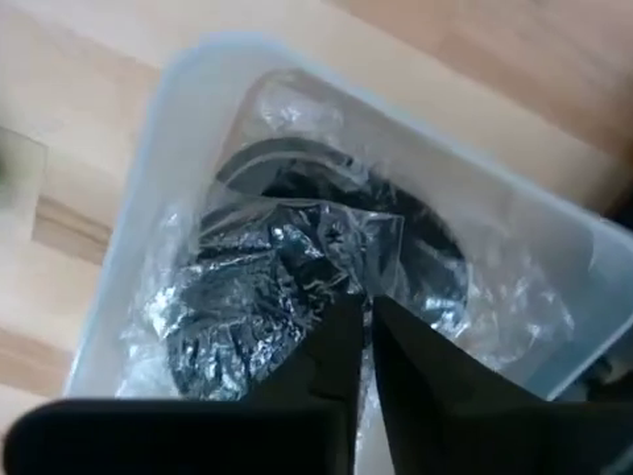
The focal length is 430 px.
Which one is deeper in the image, the surface at column 5, row 277 or the surface at column 226, row 60? Use a full sentence. Comparing how far the surface at column 226, row 60 and the surface at column 5, row 277 are from the camera, the farther is the surface at column 5, row 277.
Which one is deeper in the image, the surface at column 111, row 339 or the surface at column 372, row 147? Use a full sentence. Comparing how far the surface at column 372, row 147 and the surface at column 111, row 339 are from the camera, the farther is the surface at column 111, row 339.
how far away is the surface at column 278, row 111 from the camera in this shot
Use a full sentence. Measured from the camera, the surface at column 278, row 111 is 15.5 cm away.
Please report the distance between the lens and the surface at column 232, row 124. Use a full sentence. The surface at column 232, row 124 has a depth from the camera of 15.7 cm.
What's the z-distance of the surface at column 425, row 95 from the camera? Use a full sentence. From where the picture was taken, the surface at column 425, row 95 is about 15.0 cm away.
